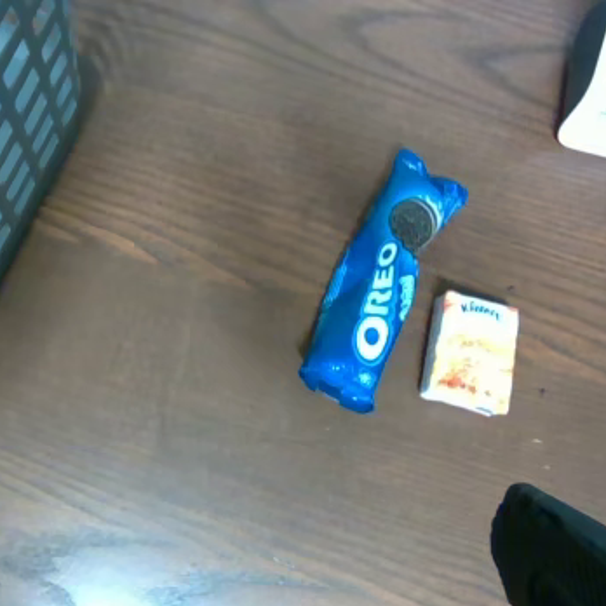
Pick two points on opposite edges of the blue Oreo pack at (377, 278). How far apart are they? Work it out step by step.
True size ≈ 5.7 cm
Endpoints: (341, 262), (414, 295)
Size in the image = √((414 - 341)² + (295 - 262)²) = 80 px
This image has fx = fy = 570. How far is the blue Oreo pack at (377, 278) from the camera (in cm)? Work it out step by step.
Distance = focal length · true size / size in the image = 570 · 5.7 / 80 = 40.6 cm
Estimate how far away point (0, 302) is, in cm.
41.6
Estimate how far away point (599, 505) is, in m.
0.377
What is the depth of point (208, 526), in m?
0.374
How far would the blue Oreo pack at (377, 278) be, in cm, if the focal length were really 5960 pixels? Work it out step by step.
Distance = focal length · true size / size in the image = 5960 · 5.7 / 80 = 424.6 cm
